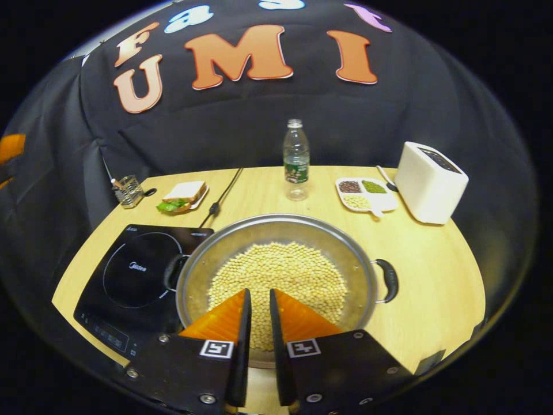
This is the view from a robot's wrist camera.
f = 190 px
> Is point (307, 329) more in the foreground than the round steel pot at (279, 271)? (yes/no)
yes
